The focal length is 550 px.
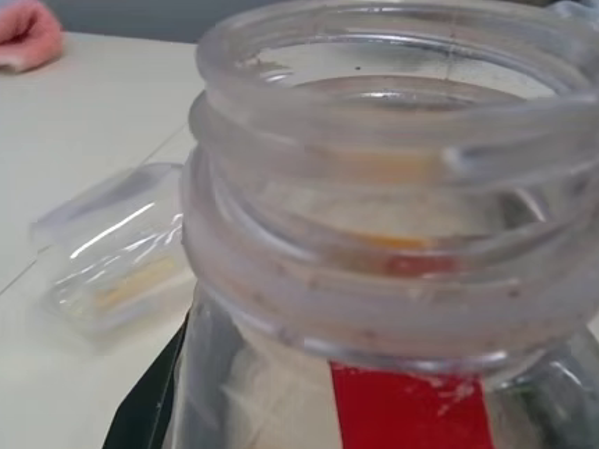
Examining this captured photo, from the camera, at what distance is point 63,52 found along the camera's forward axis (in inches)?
26.54

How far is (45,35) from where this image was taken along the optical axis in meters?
0.628

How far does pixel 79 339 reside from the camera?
0.273 meters

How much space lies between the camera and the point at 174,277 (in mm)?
281

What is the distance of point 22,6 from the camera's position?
0.617 m

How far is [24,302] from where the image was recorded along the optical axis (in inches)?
11.73

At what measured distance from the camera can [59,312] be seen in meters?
0.281

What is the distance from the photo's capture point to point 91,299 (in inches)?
10.45

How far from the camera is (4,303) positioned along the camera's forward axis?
0.298 m
